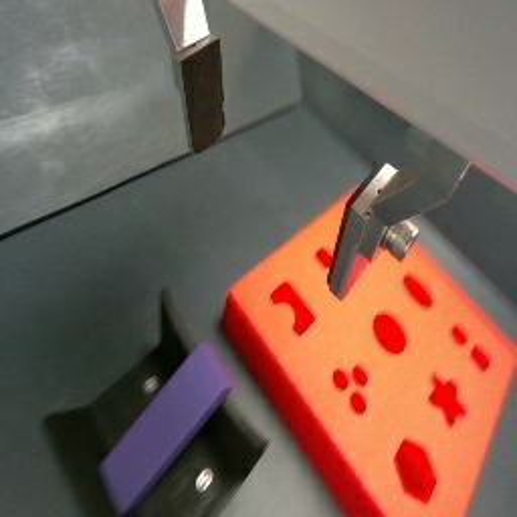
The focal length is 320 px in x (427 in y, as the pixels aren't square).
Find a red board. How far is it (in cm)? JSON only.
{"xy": [394, 390], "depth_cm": 28.4}
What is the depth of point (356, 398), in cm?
27.1
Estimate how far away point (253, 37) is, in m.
0.517
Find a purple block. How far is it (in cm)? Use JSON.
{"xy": [202, 382], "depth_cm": 22.1}
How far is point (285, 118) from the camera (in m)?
0.562
